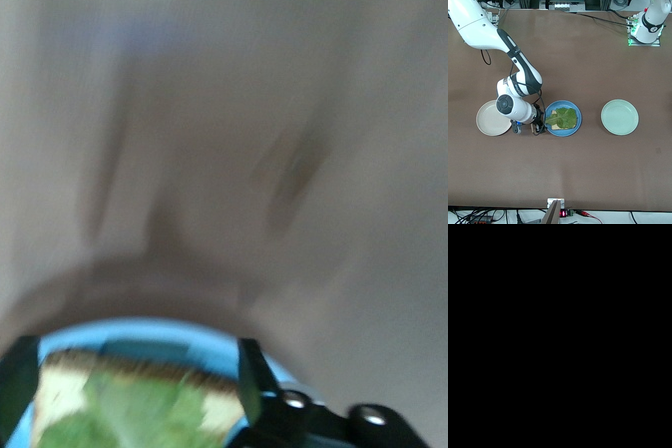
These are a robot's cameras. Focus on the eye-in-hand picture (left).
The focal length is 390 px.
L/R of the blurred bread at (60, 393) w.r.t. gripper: Left.
